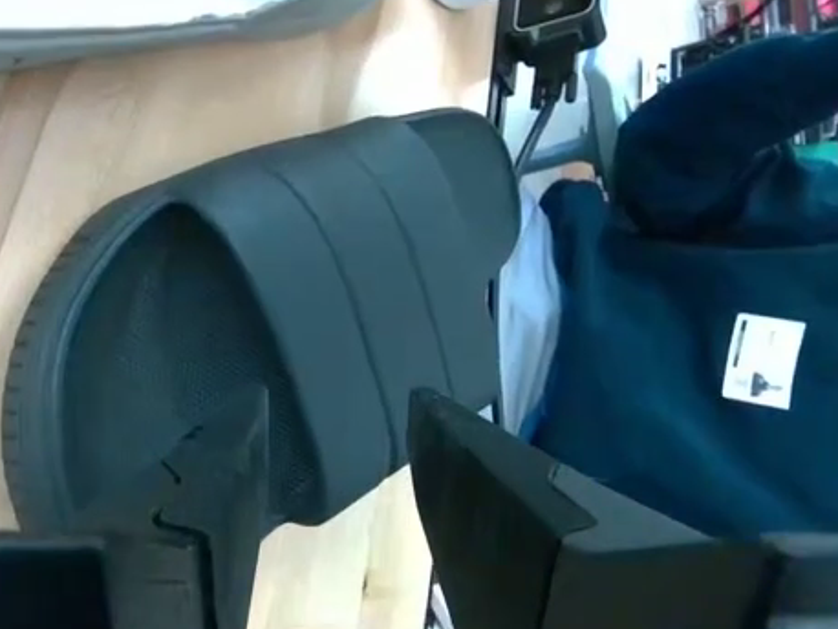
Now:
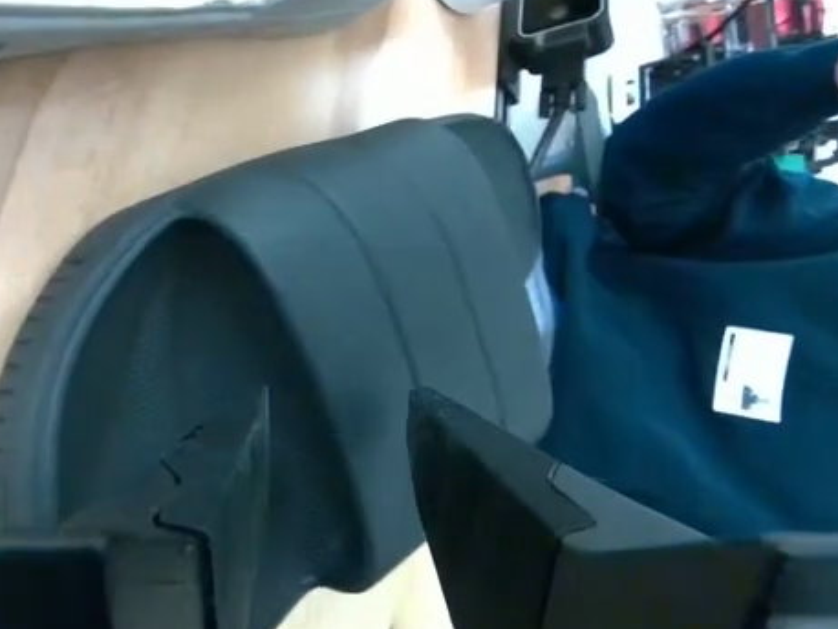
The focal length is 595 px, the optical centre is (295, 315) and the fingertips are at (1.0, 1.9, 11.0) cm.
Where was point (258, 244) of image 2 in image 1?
[233, 230]
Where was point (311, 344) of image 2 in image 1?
[279, 312]
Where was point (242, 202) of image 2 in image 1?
[222, 191]
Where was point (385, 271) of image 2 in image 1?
[344, 257]
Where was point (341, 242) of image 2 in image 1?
[306, 230]
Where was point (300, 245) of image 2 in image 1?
[271, 232]
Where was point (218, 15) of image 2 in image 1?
[206, 28]
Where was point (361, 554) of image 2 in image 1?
[321, 494]
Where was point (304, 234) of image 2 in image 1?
[274, 222]
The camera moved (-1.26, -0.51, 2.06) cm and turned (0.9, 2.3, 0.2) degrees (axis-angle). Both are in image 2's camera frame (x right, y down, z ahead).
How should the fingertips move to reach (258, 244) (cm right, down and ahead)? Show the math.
Same point in image 1: (233, 230)
Lens distortion: small
Corrected for the turn = (233, 230) rotated by (-0.9, -2.3, -0.2) degrees = (209, 239)
Parallax in x = 209 - 258 = -49 px
Pixels from centre = 209 - 295 = -86 px
Depth = (focal length * move right - pixels from centre * move ahead) / parallax = (595 * (-1.26) - (-86) * 2.06) / (-49) = (-749.7 - (-177.16)) / (-49) = -572.54 / (-49) = 11.7 cm
Right of the camera = (x - centre x) * depth / focal length = (258 - 295) * 11.7 / 595 = -0.7 cm
Down from the camera = (y - centre y) * depth / focal length = (244 - 315) * 11.7 / 595 = -1.4 cm
From the fingertips = (right, down, depth) - fingertips = (-0.7, -1.4, 11.7) - (1.0, 1.9, 11.0) = (-1.7, -3.3, 0.7) cm
Between the fingers? no
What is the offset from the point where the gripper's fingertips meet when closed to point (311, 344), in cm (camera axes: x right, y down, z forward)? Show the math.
Same point in image 1: (279, 312)
Lens distortion: small
Corrected for the turn = (279, 312) rotated by (-0.9, -2.3, -0.2) degrees = (255, 321)
Parallax in x = 255 - 311 = -56 px
Pixels from centre = 255 - 295 = -40 px
Depth = (focal length * move right - pixels from centre * move ahead) / parallax = (595 * (-1.26) - (-40) * 2.06) / (-56) = (-749.7 - (-82.4)) / (-56) = -667.3 / (-56) = 11.9 cm
Right of the camera = (x - centre x) * depth / focal length = (311 - 295) * 11.9 / 595 = 0.3 cm
Down from the camera = (y - centre y) * depth / focal length = (344 - 315) * 11.9 / 595 = 0.6 cm
From the fingertips = (right, down, depth) - fingertips = (0.3, 0.6, 11.9) - (1.0, 1.9, 11.0) = (-0.7, -1.3, 0.9) cm
Between the fingers? maybe
